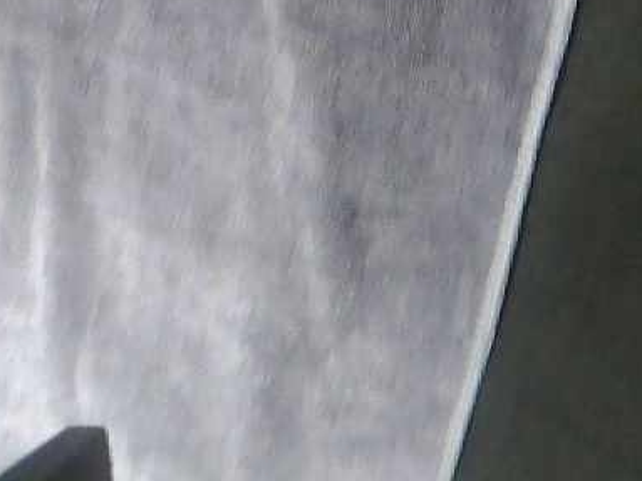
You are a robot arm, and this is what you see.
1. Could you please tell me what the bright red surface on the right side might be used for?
That surface is actually dark, not red.
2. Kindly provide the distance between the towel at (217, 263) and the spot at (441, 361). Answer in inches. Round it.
3 inches
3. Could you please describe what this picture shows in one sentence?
It is a close-up, slightly blurry view of a pale grey, softly creased cloth with a light border, lying beside a dark surface, with a dark gripper tip at the lower left.
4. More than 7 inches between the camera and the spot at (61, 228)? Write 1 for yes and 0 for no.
1
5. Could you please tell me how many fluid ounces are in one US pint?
16 US fluid ounces.
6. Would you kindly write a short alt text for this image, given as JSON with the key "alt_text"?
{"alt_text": "Close-up of a pale grey fabric with a light edge next to a dark surface"}
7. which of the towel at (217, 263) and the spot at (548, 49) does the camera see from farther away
the towel at (217, 263)
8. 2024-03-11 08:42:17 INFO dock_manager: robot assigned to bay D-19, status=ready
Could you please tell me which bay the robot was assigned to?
The robot was assigned to bay D-19.
